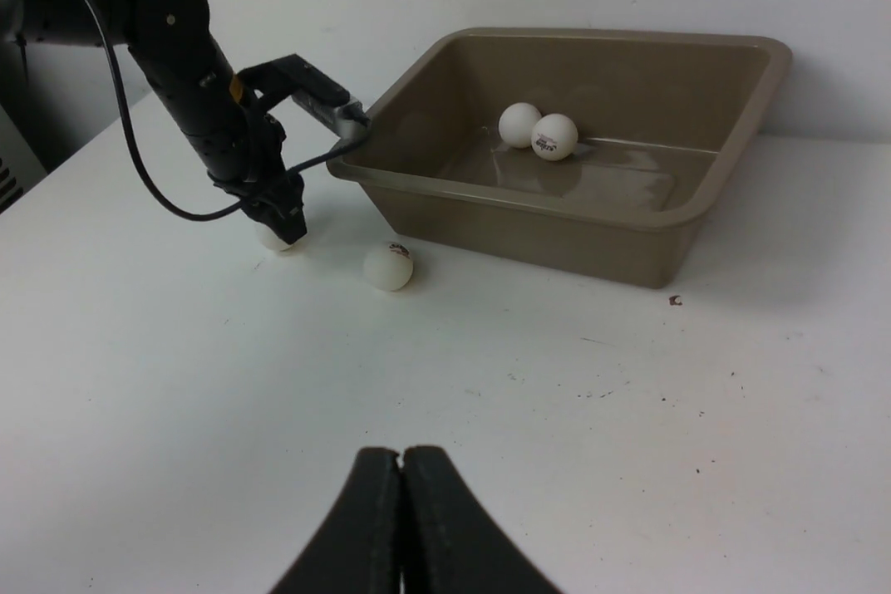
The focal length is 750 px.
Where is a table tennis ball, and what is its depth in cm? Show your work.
Position in the image: (519, 117)
Edges: (509, 144), (526, 103)
Size in the image = sqrt((526 - 509)^2 + (144 - 103)^2) = 44 px
Actual size: about 4.0 cm
Depth = focal length * actual size / size in the image = 750 * 4.0 / 44 = 68.2 cm
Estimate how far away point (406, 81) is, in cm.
68.0
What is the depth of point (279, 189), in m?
0.612
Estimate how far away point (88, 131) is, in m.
1.209
